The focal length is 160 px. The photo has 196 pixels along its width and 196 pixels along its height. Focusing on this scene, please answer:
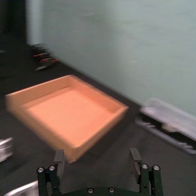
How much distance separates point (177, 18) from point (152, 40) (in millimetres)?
116

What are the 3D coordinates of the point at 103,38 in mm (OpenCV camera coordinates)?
(29, -306, 831)

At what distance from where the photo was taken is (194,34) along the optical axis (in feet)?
2.032

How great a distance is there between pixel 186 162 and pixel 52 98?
35.8 centimetres

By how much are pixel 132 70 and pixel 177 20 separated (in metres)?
0.266

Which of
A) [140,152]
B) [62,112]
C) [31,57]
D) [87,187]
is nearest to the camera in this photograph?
[87,187]

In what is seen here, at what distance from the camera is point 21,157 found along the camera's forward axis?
0.269 metres

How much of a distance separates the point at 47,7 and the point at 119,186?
3.502 ft

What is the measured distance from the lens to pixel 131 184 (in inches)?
11.34

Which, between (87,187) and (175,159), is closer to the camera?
(87,187)

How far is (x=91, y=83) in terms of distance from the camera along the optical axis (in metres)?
0.571

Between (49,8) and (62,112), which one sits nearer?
(62,112)

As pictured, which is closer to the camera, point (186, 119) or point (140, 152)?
point (140, 152)

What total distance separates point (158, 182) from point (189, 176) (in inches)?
10.80

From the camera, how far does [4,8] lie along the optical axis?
0.793m

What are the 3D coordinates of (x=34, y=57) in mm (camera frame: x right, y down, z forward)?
(-255, -164, 629)

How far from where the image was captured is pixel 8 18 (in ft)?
2.743

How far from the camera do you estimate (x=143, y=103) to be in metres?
0.817

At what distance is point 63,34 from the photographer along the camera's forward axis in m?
0.980

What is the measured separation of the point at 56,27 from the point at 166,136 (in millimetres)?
898

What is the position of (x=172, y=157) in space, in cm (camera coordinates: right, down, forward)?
(16.6, 13.4, 37.3)

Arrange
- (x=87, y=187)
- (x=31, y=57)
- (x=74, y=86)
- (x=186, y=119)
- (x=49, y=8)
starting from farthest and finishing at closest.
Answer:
(x=49, y=8) > (x=31, y=57) > (x=74, y=86) > (x=186, y=119) > (x=87, y=187)

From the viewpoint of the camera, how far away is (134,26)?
72.6 centimetres
